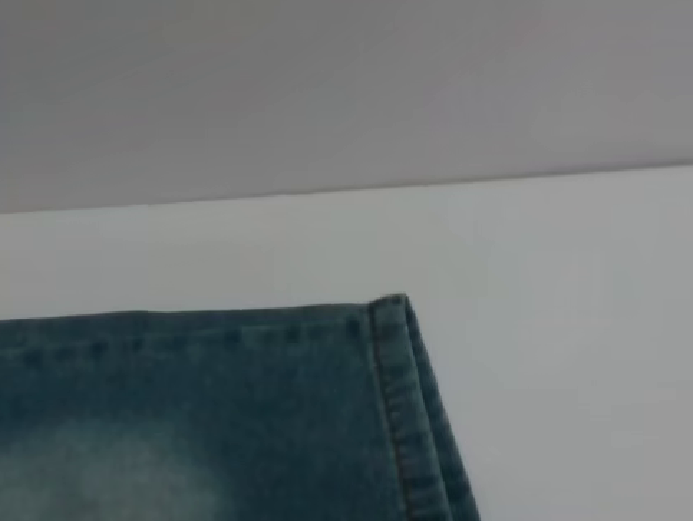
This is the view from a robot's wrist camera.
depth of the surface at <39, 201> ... 476 millimetres.
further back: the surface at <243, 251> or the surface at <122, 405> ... The surface at <243, 251>.
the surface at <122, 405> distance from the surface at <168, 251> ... 99 millimetres.
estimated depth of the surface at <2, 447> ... 364 millimetres.
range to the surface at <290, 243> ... 446 millimetres.
